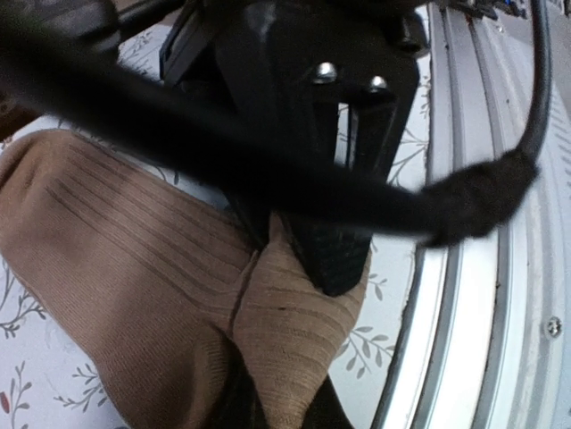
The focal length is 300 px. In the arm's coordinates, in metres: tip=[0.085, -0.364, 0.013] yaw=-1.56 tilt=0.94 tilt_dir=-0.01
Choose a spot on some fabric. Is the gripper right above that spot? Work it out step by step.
Fabric: at (243, 335)
Where the gripper would land: (283, 364)
Gap right in the picture: about -0.012 m
Gap up in the picture: about 0.008 m
Picture right, in the arm's axes = (cos(yaw), sin(yaw)) = (cos(-1.56), sin(-1.56)) = (0.011, -1.000)
Picture up, in the arm's axes = (-sin(yaw), cos(yaw)) = (1.000, 0.011)
Move = gap right * picture right + gap up * picture up = -0.012 * (0.011, -1.000) + 0.008 * (1.000, 0.011) = (0.008, 0.012) m
Goal = tip + move = (0.085, -0.364) + (0.008, 0.012) = (0.093, -0.352) m
Length of the move = sqrt(0.008^2 + 0.012^2) = 0.014 m
Lined up (within 0.02 m)? 0.014 < 0.02, so yes
